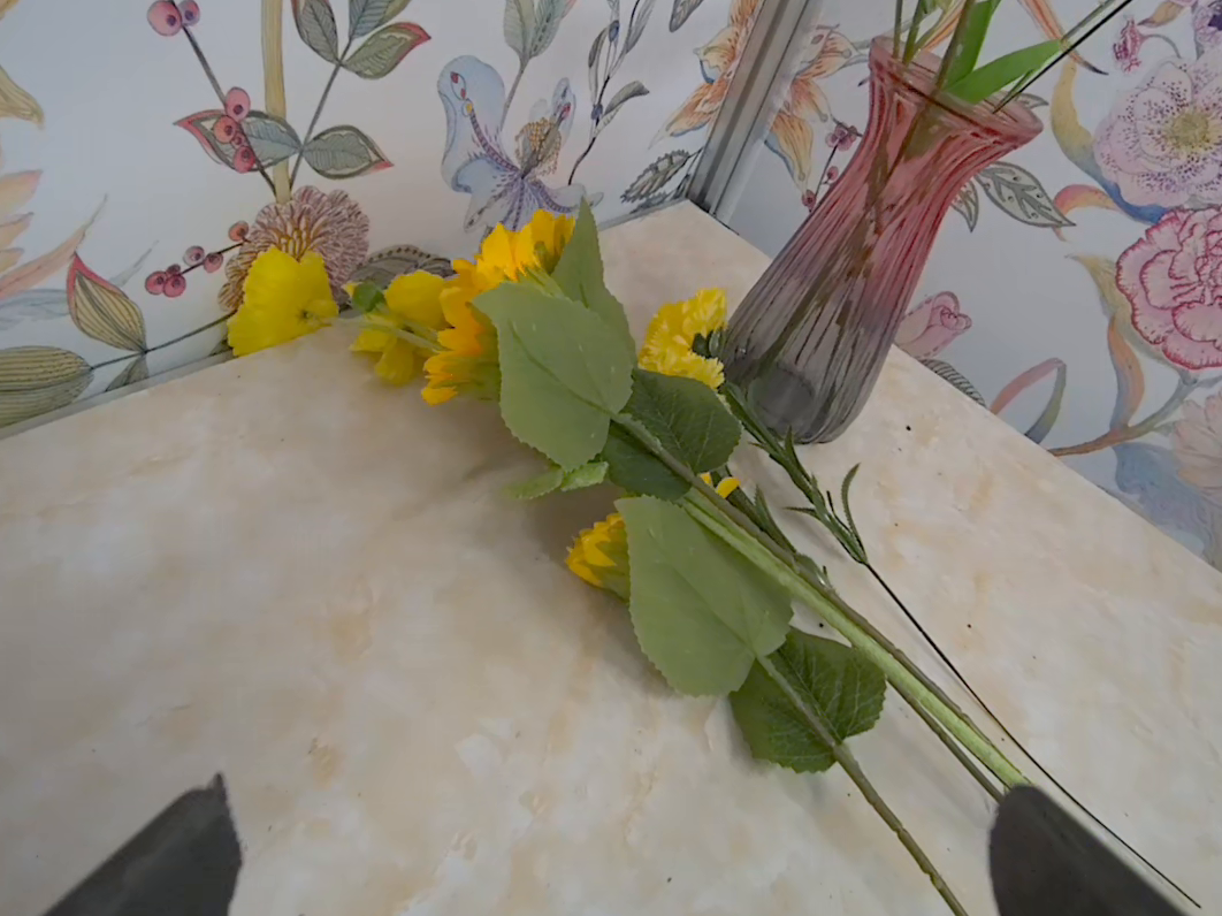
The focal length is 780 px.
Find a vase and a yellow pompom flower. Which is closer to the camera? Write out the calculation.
Vase: at (814, 325), depth ≈ 47.0 cm
Yellow pompom flower: at (284, 311), depth ≈ 41.1 cm
Compare the depths: 41.1 < 47.0
Answer: yellow pompom flower
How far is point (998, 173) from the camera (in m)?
0.66
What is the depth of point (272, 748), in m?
0.27
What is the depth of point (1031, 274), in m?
0.67
